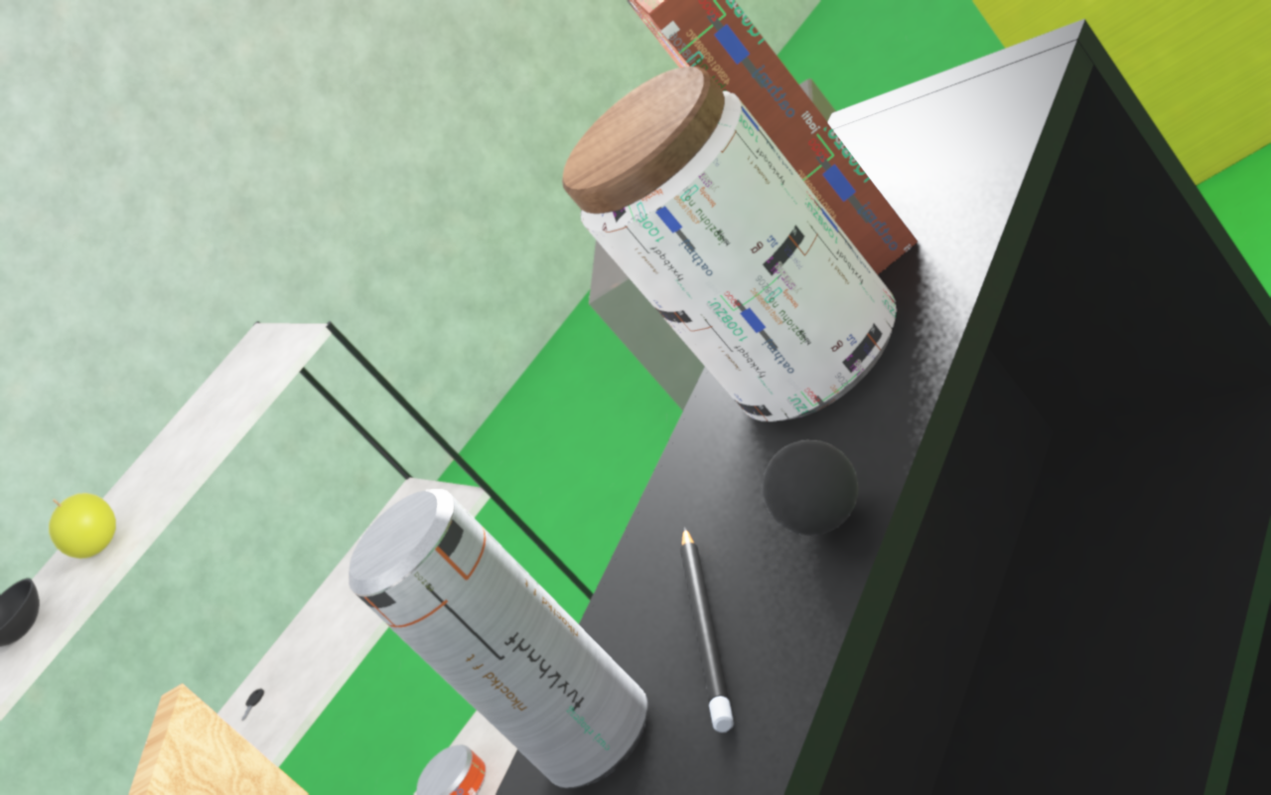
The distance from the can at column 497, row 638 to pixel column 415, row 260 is 144.5 inches.
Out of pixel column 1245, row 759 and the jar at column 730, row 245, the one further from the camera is pixel column 1245, row 759.
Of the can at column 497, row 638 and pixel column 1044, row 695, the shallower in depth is the can at column 497, row 638.
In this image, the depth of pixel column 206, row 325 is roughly 162.9 inches.
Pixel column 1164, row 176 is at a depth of 41.7 inches.
